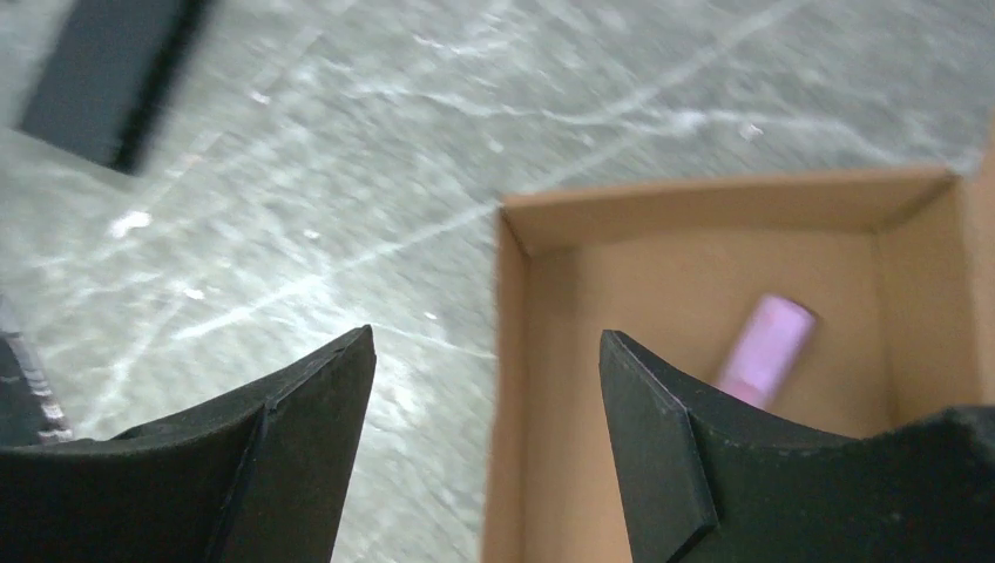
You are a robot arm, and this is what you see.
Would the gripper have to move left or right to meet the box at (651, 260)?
right
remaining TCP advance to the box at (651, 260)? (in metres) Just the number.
0.103
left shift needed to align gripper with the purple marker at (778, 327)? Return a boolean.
false
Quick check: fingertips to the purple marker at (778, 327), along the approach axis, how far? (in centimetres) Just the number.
5.4
